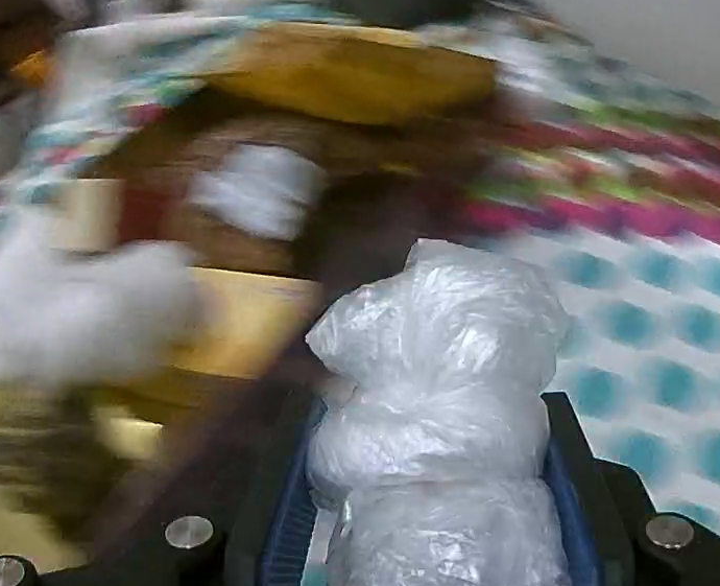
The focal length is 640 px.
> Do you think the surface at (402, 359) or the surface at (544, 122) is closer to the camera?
surface at (402, 359)
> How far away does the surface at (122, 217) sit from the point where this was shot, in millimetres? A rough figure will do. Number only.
277
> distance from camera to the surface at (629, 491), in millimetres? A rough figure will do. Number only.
85
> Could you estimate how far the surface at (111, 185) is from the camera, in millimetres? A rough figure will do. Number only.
288
